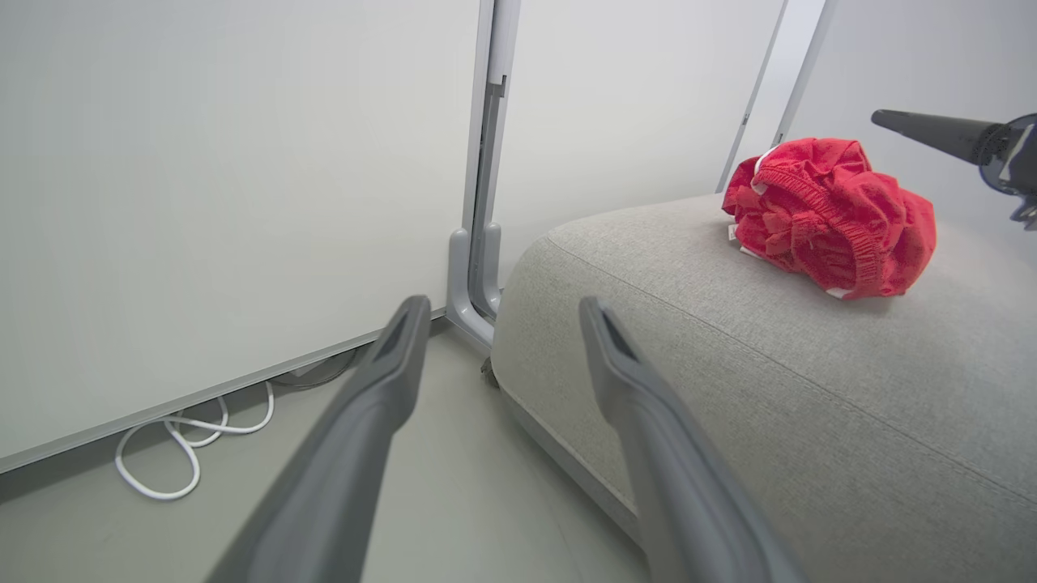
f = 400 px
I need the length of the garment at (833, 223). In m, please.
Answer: Approximately 0.191 m
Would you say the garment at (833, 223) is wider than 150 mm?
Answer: No
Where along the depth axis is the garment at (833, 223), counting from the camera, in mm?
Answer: Approximately 334 mm
